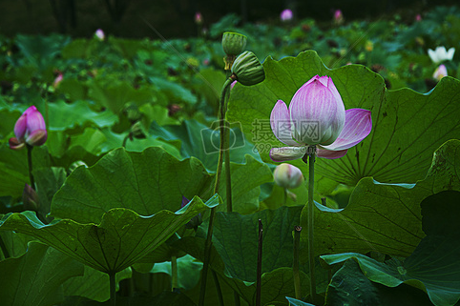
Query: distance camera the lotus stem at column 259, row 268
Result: It's roughly 1.30 metres from the lens.
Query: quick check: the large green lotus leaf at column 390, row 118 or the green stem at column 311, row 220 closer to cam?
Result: I'd say the green stem.
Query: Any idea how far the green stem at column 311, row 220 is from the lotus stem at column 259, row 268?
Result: I'd say 0.13 metres.
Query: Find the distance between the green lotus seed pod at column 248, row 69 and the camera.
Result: It's 1.38 metres away.
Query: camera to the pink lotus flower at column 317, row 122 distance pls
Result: The pink lotus flower at column 317, row 122 sits about 1.24 metres away.
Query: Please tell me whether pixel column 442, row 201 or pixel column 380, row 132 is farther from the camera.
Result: Pixel column 380, row 132 lies farther out.
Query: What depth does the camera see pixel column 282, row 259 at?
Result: The depth is 1.48 metres.
